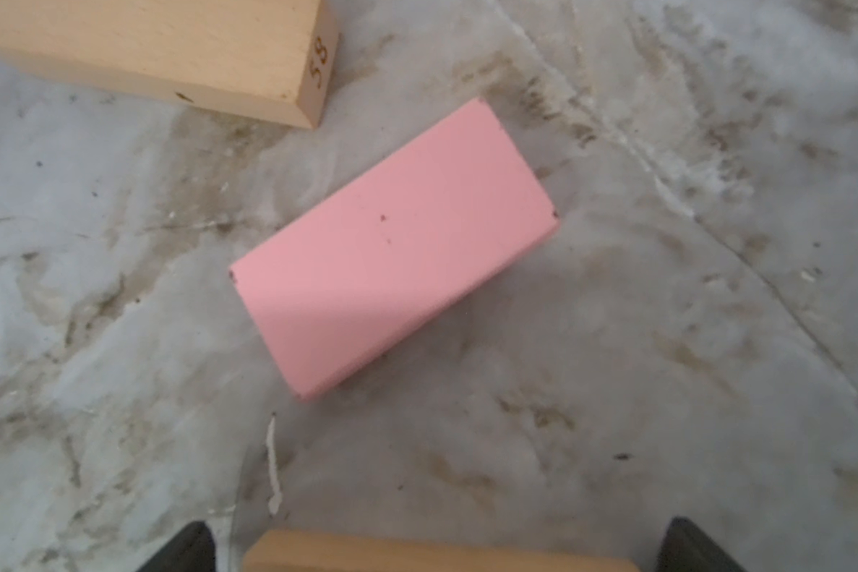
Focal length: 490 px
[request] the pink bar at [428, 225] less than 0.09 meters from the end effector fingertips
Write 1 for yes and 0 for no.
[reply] 1
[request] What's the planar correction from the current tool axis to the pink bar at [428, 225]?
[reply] left: 0.001 meters, up: 0.052 meters
